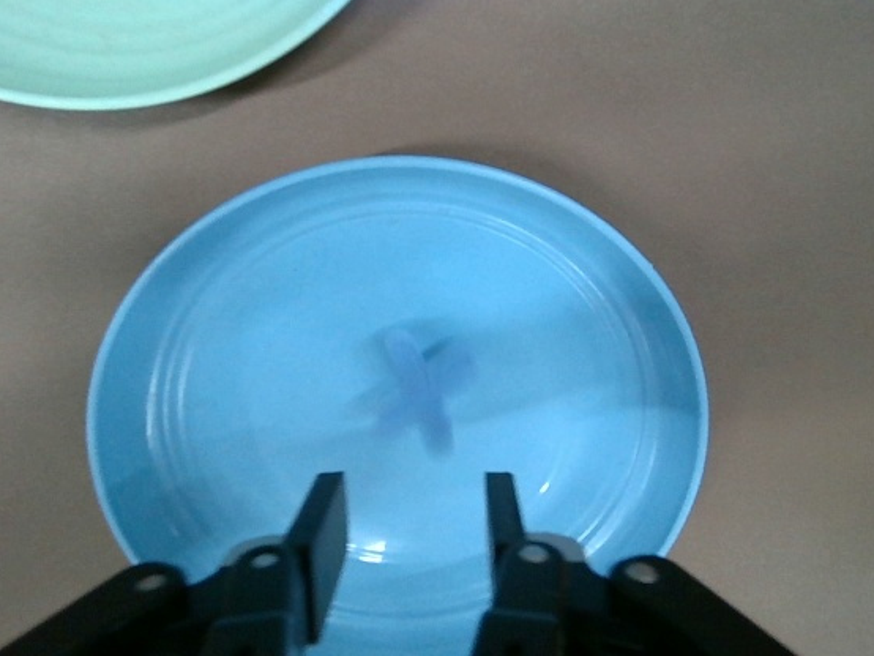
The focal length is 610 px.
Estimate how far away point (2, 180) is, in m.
0.192
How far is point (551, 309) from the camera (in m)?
0.207
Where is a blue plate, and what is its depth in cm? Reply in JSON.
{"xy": [183, 372], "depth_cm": 20.5}
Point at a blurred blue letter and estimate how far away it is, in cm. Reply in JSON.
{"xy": [414, 396], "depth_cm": 21.5}
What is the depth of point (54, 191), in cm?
19.4
